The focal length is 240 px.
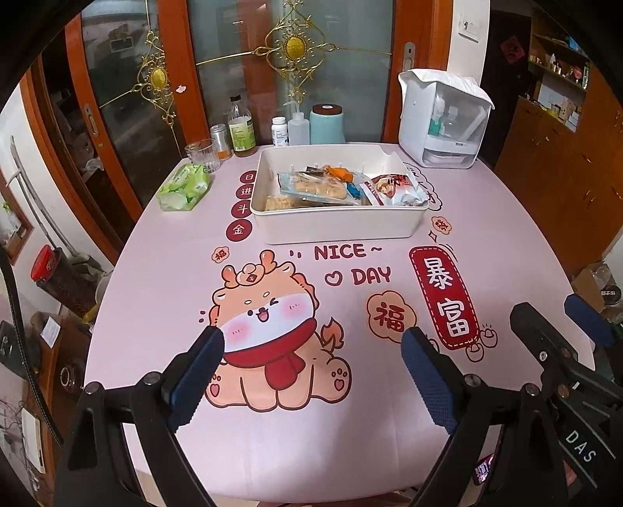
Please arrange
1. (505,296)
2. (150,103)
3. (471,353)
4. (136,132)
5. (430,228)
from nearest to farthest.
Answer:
(471,353)
(505,296)
(430,228)
(150,103)
(136,132)

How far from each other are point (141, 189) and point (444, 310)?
115.7cm

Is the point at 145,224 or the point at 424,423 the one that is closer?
the point at 424,423

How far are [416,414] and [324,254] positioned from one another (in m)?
0.304

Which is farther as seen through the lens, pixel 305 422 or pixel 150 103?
pixel 150 103

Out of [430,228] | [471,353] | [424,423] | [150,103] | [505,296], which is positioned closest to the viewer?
[424,423]

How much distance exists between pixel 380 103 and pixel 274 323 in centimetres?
74.5

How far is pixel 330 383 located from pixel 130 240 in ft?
1.799

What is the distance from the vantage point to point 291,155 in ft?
1.734

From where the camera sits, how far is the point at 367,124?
709mm

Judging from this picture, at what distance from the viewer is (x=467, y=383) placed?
66 millimetres

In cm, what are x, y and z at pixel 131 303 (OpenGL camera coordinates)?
(-34.5, -7.5, -36.5)

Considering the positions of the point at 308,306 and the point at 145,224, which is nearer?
the point at 308,306

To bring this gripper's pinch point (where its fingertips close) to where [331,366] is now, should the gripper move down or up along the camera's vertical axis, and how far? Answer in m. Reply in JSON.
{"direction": "down", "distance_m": 0.105}

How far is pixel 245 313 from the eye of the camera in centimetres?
35.8

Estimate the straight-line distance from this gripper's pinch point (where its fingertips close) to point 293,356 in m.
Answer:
0.209

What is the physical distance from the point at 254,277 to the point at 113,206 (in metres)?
1.132

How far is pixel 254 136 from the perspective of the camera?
64.1 centimetres

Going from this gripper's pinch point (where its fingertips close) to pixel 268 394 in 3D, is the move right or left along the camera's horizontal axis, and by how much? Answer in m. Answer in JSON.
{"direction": "left", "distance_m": 0.054}

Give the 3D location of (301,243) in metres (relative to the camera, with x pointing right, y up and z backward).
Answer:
(-0.015, 0.038, -0.442)

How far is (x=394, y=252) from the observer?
0.424 m

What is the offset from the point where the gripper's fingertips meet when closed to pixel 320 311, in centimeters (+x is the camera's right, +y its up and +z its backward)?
(1.6, -3.5, -22.8)

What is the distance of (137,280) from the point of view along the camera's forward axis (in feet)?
1.307

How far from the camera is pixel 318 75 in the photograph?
559 mm

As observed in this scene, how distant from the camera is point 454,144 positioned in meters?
0.534

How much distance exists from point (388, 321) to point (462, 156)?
60.6 cm

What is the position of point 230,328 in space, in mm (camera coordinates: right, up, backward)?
(-120, -97, -342)
